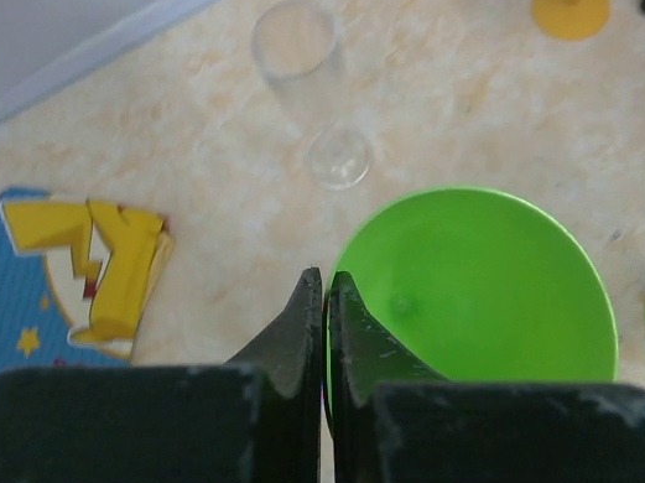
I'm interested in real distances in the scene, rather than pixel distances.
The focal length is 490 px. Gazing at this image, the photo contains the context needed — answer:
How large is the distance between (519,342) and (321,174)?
34.3cm

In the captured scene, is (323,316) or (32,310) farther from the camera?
(32,310)

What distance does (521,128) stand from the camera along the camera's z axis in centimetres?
46.2

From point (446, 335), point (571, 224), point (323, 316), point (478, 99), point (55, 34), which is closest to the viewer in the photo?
point (323, 316)

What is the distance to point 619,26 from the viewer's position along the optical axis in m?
0.464

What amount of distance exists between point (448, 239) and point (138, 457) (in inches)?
5.98

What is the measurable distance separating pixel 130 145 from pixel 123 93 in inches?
2.62

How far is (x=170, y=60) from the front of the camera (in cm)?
54.2

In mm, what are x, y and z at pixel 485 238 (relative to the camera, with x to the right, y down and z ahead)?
(56, -1, 166)

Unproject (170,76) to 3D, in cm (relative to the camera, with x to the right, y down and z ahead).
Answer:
(-17.2, -18.7, 53.8)

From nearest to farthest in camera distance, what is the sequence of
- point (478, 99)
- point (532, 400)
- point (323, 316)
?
point (532, 400), point (323, 316), point (478, 99)

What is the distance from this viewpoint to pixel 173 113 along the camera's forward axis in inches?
20.80

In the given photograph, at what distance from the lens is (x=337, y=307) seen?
0.113 metres

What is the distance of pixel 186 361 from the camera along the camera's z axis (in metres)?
0.475

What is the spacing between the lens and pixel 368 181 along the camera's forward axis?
0.478 metres

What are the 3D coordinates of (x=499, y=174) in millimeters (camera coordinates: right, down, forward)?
(169, -65, 458)

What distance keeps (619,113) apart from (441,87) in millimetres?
169

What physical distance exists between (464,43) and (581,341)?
41.7 centimetres

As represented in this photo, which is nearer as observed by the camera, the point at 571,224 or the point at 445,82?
the point at 571,224

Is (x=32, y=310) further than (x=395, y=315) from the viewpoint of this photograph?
Yes

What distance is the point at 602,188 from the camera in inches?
17.30

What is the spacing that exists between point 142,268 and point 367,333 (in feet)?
1.396

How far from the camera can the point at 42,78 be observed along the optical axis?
564mm
